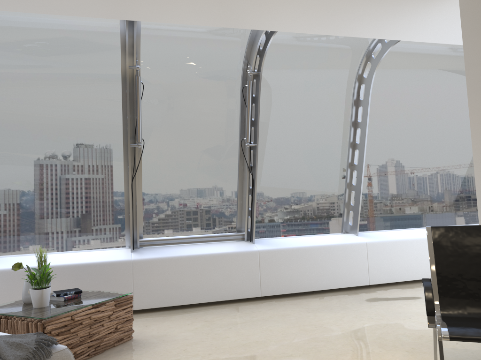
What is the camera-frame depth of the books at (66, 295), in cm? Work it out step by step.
Edges: (50, 297), (82, 293)
True size parallel to the image plane ≈ 29.0 cm
Apparent size = √((82 - 50)² + (297 - 293)²) = 32 px
Focal length ≈ 420 px
Distance = focal length × true size / apparent size = 420 × 29.0 / 32 = 380.6 cm
